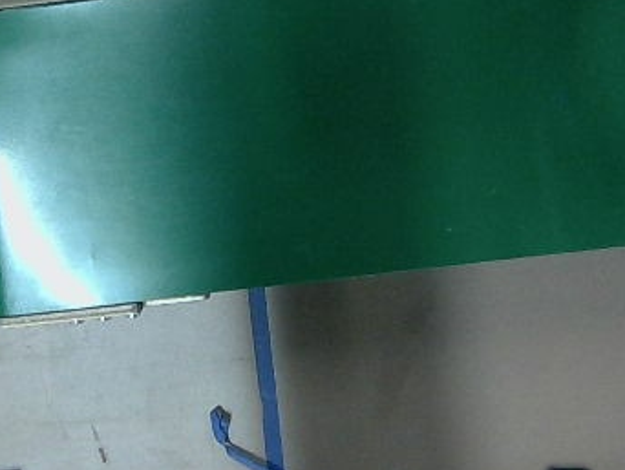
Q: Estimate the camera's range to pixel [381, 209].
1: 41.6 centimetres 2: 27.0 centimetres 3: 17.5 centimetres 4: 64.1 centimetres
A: 1
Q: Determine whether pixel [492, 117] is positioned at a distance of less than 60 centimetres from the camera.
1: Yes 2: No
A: 1
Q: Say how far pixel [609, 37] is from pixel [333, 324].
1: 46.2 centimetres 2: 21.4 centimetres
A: 2
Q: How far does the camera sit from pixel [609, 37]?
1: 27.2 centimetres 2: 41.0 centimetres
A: 2
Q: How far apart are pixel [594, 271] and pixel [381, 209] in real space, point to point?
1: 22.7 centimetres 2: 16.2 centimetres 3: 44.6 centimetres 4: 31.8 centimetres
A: 2
